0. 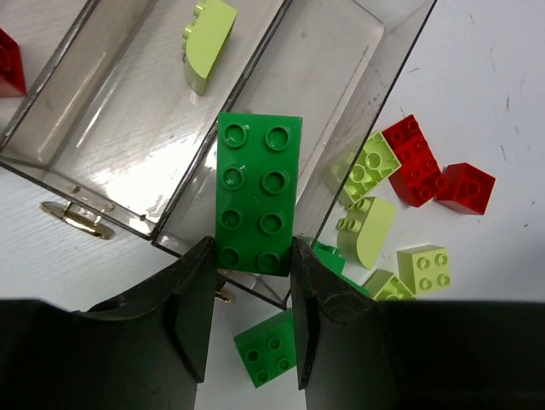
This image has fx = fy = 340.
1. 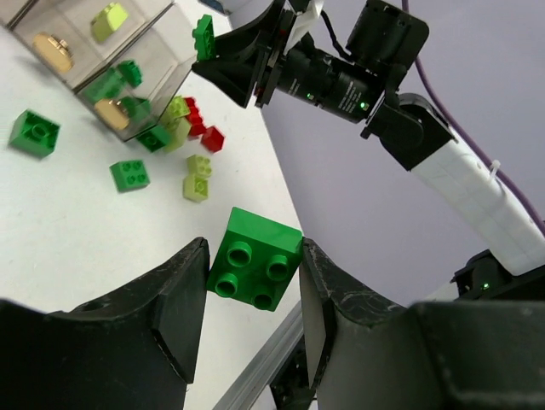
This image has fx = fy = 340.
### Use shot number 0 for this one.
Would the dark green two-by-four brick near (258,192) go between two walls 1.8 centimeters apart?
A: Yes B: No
B

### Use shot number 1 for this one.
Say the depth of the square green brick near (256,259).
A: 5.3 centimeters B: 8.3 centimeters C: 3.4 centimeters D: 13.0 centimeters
D

